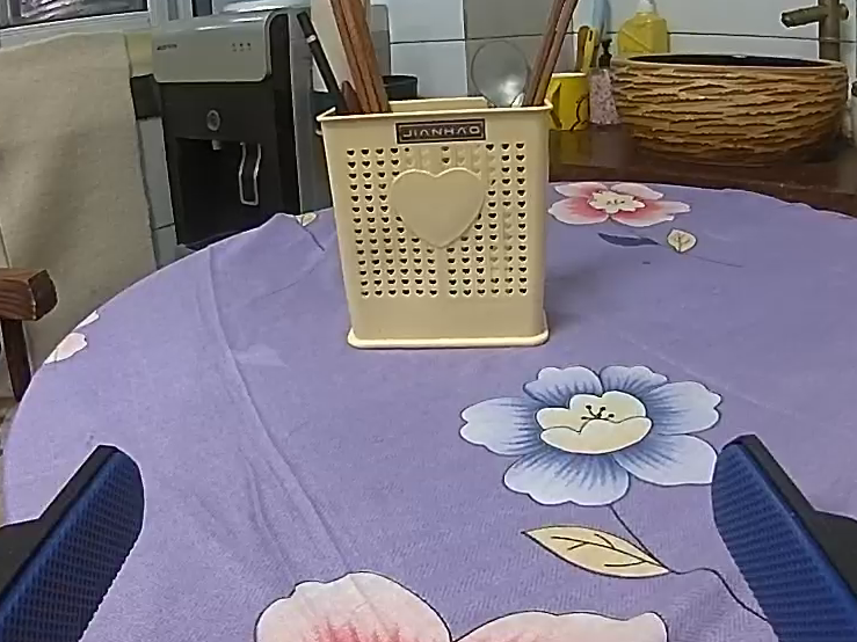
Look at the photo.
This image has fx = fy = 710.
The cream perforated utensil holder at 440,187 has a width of 13.0 cm.
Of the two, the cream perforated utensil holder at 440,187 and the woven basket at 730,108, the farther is the woven basket.
